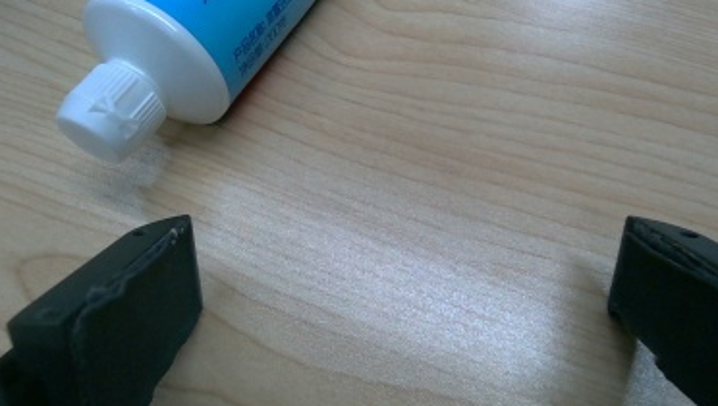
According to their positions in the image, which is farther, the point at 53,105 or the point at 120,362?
the point at 53,105

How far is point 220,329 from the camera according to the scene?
0.10 meters

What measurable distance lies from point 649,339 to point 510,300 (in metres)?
0.03

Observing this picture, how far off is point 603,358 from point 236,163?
0.338 feet

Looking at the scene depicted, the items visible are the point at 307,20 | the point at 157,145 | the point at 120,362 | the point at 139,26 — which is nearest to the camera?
the point at 120,362

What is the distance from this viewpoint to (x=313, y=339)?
0.315 feet

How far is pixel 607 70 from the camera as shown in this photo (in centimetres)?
12.9

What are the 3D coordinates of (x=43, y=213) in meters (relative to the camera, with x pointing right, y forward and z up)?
(-0.083, 0.112, -0.003)

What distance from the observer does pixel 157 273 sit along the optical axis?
2.76 inches

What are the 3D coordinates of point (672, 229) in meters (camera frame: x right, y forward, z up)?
(0.056, 0.074, -0.005)

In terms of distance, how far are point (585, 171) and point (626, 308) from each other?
1.76 inches

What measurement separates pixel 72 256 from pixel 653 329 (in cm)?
12.9

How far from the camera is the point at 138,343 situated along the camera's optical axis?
66mm

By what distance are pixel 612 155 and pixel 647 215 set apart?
1.9cm

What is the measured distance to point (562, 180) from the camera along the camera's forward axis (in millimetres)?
112

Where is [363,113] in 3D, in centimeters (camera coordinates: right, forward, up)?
(0.2, 12.4, 2.6)

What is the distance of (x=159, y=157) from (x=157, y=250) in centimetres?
5.7

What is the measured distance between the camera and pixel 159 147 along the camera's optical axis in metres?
0.12

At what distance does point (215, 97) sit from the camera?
105 mm

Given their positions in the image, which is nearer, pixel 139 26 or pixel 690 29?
pixel 139 26

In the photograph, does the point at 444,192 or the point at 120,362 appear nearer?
the point at 120,362

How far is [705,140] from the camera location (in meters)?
0.12

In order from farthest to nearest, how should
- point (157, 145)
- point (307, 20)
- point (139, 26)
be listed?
point (307, 20) → point (157, 145) → point (139, 26)
